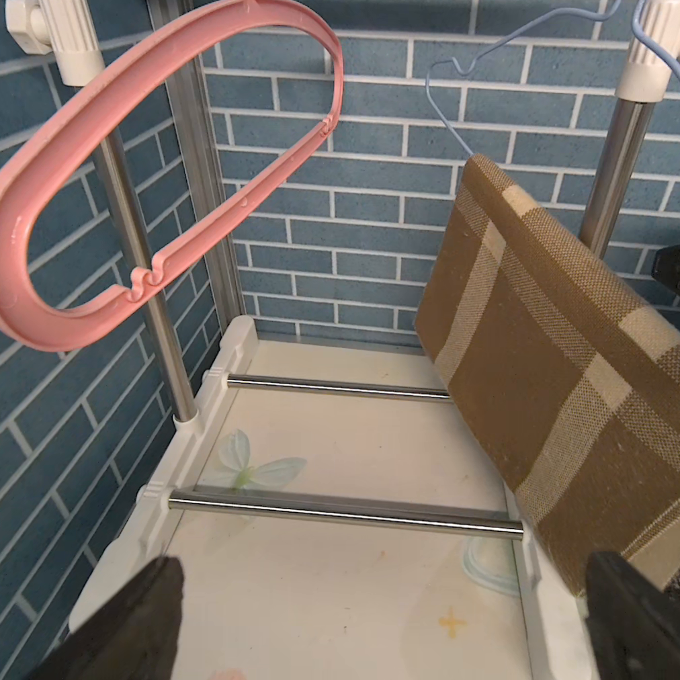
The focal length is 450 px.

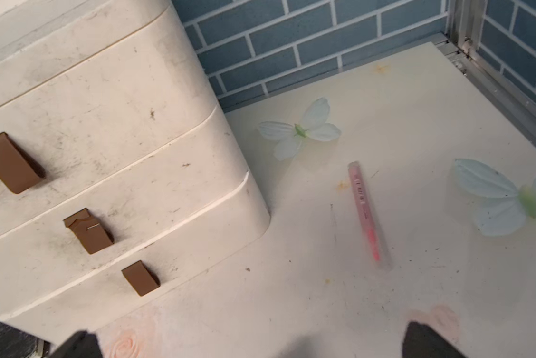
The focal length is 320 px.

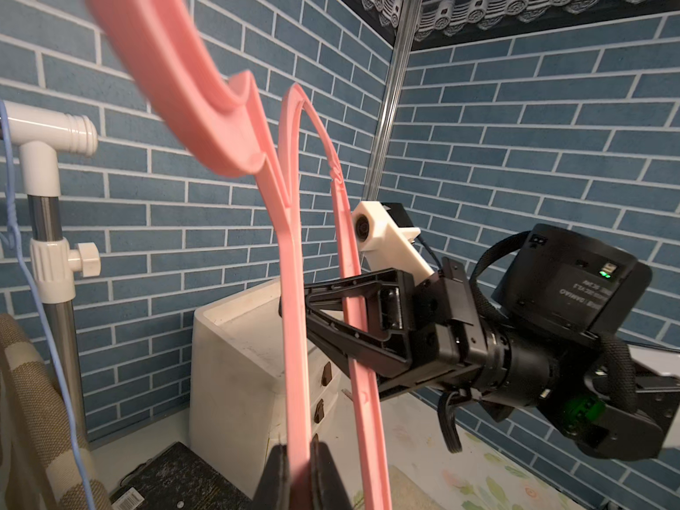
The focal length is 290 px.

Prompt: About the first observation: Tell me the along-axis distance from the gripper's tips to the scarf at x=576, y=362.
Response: about 201 millimeters

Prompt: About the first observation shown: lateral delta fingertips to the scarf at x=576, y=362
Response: right 134 millimeters

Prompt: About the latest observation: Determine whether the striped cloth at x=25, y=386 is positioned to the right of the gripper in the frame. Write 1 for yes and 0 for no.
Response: 0

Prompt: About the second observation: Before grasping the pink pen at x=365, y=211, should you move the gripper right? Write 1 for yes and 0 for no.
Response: 1

